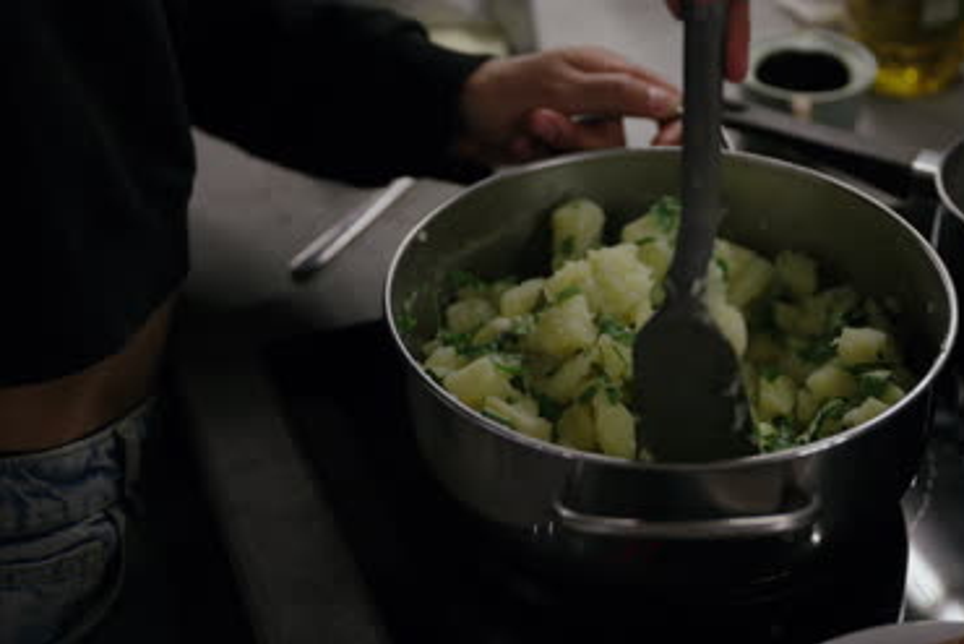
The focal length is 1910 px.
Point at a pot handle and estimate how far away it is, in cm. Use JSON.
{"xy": [686, 525], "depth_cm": 72.7}
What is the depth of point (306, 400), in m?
0.970
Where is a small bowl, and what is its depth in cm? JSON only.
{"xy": [811, 76], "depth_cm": 117.0}
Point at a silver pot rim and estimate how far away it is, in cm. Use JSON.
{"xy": [676, 468], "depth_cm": 72.3}
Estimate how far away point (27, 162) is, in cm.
80.9
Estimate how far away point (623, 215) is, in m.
0.944
